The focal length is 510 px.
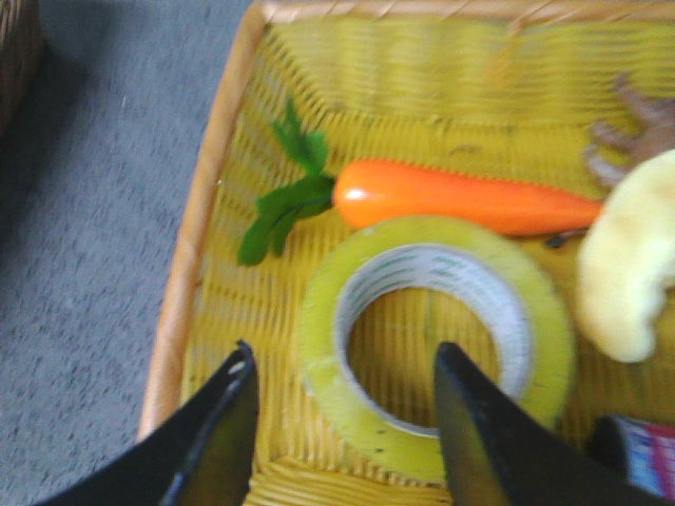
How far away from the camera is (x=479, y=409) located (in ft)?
0.289

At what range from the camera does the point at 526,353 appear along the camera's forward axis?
0.215 metres

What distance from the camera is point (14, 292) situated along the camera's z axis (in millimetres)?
298

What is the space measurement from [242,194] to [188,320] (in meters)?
0.074

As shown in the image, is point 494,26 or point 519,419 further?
point 494,26

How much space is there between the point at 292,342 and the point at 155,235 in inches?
4.39

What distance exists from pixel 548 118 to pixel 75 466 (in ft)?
1.051

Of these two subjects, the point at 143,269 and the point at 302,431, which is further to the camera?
the point at 143,269

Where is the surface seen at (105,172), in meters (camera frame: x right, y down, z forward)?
(-0.152, -0.045, 0.334)

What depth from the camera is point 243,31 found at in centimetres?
29.4

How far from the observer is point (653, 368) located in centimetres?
25.1

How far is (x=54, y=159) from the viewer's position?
342mm

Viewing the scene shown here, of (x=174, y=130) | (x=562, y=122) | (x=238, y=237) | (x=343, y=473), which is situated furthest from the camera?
(x=174, y=130)

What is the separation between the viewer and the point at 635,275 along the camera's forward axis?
0.238m

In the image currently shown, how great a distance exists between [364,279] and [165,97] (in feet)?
0.712

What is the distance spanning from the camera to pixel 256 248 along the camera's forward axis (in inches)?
10.20

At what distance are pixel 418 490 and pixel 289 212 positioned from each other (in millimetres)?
144

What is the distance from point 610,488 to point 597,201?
229 mm

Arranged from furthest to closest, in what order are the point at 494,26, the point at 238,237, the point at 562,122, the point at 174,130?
the point at 174,130 → the point at 562,122 → the point at 494,26 → the point at 238,237

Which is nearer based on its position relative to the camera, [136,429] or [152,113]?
[136,429]

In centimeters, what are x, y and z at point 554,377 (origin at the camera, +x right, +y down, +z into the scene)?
(8.5, 5.5, 20.9)

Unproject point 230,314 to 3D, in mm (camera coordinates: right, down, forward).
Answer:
(-52, 34, 243)

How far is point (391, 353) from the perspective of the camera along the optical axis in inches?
10.42
